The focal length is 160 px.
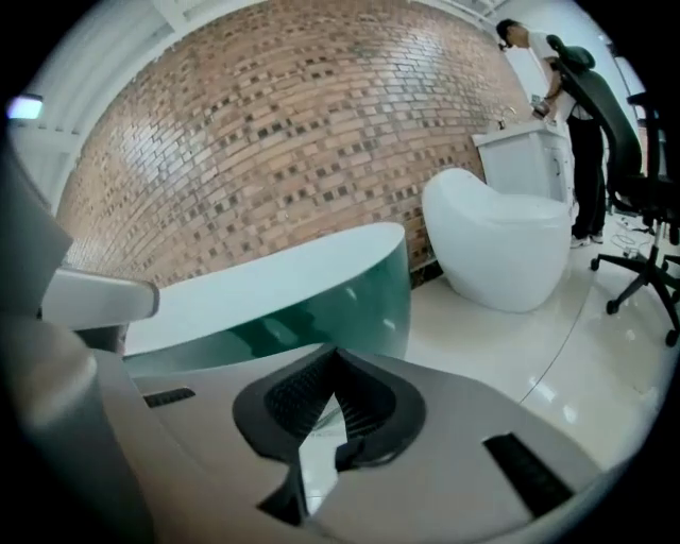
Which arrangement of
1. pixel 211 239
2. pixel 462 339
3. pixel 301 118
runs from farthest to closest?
pixel 211 239 > pixel 301 118 > pixel 462 339

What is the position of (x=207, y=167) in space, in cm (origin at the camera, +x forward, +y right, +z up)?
(61.8, -65.6, 51.0)

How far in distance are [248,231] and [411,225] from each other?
2.955 ft

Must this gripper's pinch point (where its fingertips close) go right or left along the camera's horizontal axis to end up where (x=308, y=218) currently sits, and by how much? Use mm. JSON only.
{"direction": "left", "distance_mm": 124}

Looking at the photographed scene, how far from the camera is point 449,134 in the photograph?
713mm

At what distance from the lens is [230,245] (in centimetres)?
76.2

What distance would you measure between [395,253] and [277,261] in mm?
579

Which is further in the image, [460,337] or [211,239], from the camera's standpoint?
[211,239]

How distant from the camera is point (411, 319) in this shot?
0.752 metres

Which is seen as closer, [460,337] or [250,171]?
[460,337]

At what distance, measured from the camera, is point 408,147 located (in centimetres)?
72.4

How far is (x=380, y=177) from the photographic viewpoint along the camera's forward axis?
763mm

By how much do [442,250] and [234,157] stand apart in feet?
3.653

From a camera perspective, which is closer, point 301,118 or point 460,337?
point 460,337

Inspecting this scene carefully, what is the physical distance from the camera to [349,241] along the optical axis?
659 mm

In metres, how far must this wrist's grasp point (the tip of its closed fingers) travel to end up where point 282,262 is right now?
0.656

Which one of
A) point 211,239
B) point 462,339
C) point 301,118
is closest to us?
point 462,339

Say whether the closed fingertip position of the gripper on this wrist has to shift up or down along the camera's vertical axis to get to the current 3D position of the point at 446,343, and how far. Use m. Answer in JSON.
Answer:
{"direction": "down", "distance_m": 0.266}

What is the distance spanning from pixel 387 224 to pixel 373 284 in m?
0.319

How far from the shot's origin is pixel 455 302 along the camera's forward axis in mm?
707

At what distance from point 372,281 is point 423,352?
21.36 inches

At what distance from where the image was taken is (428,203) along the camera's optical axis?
0.657m

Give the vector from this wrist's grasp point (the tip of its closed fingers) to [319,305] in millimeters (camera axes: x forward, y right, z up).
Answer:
(117, -15, -3)

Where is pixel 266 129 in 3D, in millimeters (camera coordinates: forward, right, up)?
(610, -338, 675)

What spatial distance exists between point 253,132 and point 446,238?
41.33 inches

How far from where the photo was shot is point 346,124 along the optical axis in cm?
65.5

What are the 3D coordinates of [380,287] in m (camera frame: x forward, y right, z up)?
(0.267, 0.079, -0.037)
